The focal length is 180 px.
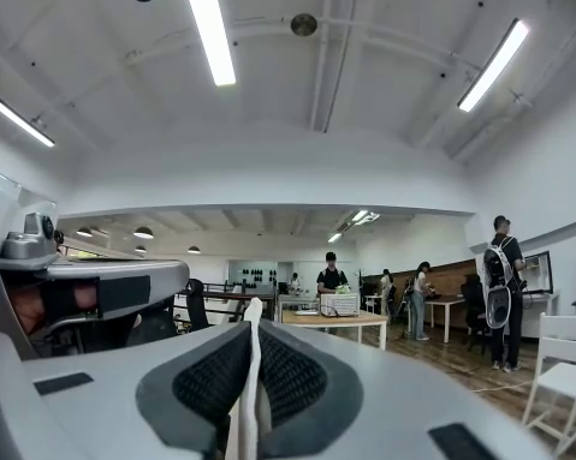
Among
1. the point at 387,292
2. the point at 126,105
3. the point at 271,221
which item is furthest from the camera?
the point at 271,221

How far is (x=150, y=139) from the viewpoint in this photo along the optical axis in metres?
2.32

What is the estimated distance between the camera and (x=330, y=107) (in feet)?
6.94

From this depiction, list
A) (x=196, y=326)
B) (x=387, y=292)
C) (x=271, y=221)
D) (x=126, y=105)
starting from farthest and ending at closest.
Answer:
(x=271, y=221) → (x=387, y=292) → (x=126, y=105) → (x=196, y=326)

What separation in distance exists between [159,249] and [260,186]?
4.96 meters

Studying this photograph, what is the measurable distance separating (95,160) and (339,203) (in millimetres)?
4497

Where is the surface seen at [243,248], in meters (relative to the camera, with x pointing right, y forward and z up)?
(-1.348, 5.335, -0.556)

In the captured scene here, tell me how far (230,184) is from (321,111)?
162.5cm

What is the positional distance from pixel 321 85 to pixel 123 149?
11.204ft

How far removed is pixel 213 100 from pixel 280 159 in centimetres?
125.8

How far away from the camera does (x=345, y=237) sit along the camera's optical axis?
5823mm

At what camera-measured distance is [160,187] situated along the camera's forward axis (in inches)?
83.97

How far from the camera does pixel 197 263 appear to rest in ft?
16.72

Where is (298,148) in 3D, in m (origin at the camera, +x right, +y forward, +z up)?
(0.173, 2.409, 1.140)

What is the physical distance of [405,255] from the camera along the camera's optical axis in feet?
14.37

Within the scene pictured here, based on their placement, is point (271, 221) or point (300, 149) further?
point (271, 221)

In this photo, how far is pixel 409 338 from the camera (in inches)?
115.94

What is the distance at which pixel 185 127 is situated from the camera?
2.38 m

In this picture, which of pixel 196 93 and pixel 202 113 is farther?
pixel 202 113

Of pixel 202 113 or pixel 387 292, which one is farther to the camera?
pixel 387 292

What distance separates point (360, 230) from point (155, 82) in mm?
6108

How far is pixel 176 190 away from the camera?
2.14 metres

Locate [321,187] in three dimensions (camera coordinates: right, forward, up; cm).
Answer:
(43.3, 226.9, 53.1)
